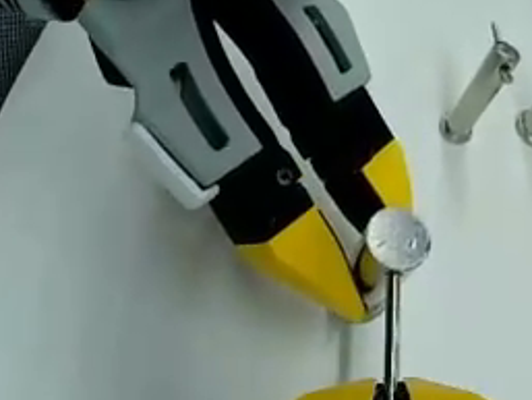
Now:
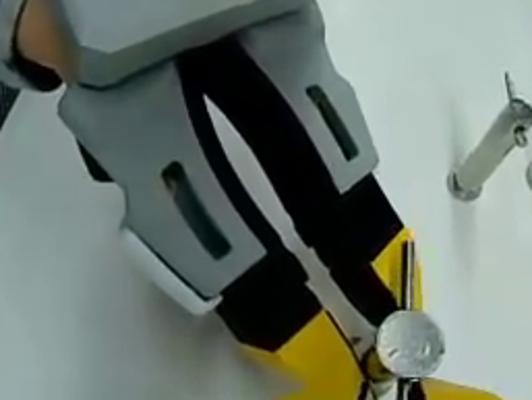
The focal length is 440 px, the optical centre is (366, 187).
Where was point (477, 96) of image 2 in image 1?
[466, 45]
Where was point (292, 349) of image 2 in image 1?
[285, 241]
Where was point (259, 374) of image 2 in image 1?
[258, 295]
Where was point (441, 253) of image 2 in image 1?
[432, 183]
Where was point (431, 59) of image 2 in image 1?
[425, 18]
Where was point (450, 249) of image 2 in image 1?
[442, 186]
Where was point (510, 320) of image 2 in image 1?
[500, 254]
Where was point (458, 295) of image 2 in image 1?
[450, 228]
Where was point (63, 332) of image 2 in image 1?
[69, 260]
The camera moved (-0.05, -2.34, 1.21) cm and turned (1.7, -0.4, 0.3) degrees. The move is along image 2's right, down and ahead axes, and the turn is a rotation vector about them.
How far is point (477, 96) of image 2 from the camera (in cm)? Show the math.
Match in image 1: (466, 45)
Lens distortion: too large to triangulate
Estimated depth: about 25.6 cm
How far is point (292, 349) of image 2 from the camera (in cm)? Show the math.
Match in image 1: (285, 241)
Lens distortion: too large to triangulate
Estimated depth: about 11.1 cm
